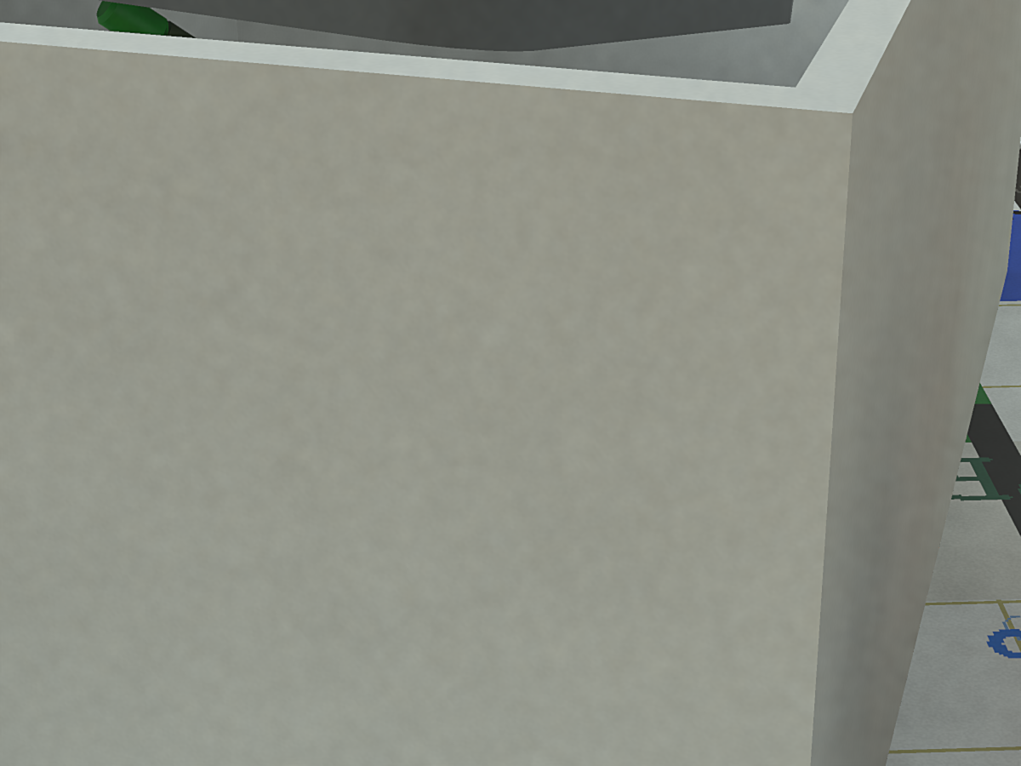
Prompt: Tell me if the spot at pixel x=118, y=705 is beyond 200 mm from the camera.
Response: Yes.

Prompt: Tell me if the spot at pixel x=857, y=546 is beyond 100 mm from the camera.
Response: Yes.

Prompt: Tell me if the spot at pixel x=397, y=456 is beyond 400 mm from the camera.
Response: No.

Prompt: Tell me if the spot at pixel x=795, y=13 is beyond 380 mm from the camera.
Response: Yes.

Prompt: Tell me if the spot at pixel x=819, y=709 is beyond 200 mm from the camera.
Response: Yes.

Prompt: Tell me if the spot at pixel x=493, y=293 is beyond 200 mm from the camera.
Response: Yes.

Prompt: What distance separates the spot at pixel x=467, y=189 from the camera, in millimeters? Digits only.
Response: 264

